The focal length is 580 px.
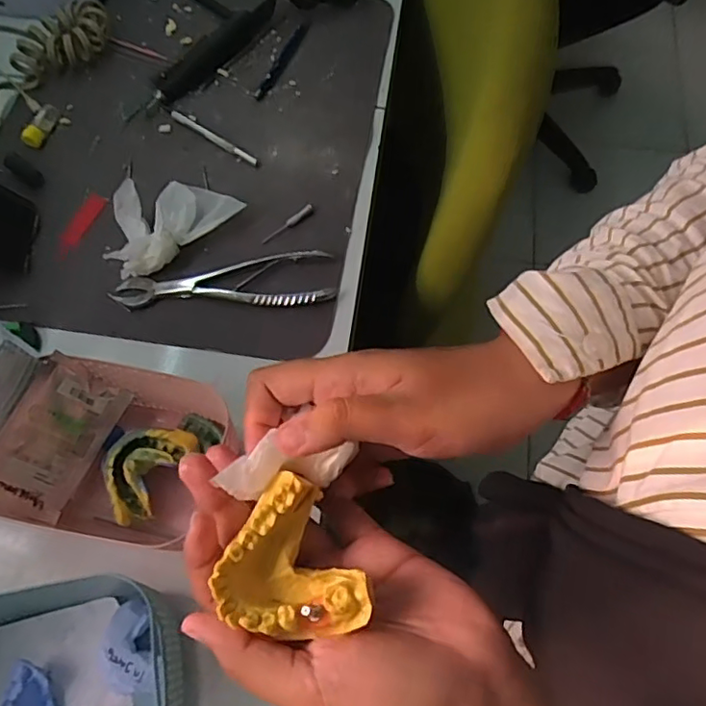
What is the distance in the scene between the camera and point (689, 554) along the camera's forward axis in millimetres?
175

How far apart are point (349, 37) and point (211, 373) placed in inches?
16.88

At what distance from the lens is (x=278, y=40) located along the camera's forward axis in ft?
2.18

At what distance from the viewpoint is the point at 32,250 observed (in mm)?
554

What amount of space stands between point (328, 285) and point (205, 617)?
0.35 m

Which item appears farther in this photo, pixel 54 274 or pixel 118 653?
pixel 54 274

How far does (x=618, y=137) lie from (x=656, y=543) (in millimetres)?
1900

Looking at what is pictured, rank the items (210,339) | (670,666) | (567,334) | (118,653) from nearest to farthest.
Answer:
(670,666) < (567,334) < (118,653) < (210,339)

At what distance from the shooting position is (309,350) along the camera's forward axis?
51.6cm

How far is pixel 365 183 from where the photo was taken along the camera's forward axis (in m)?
0.59

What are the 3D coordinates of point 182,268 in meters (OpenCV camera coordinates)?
(-0.157, -0.077, 0.536)

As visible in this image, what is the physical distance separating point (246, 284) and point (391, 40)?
1.209ft

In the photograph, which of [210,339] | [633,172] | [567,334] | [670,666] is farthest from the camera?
[633,172]

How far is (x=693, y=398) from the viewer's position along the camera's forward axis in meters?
0.20

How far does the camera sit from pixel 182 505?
18.12 inches

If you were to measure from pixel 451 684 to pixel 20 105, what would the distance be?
0.68m

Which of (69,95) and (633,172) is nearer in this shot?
(69,95)

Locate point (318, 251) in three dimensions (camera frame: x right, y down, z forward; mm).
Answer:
(-32, -94, 540)

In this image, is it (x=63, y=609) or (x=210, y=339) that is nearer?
(x=63, y=609)

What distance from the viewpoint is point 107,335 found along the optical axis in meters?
0.52

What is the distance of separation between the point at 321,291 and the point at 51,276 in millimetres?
254

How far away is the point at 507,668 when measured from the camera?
21.7 cm

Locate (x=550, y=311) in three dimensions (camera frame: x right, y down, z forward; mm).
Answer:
(85, -18, 252)
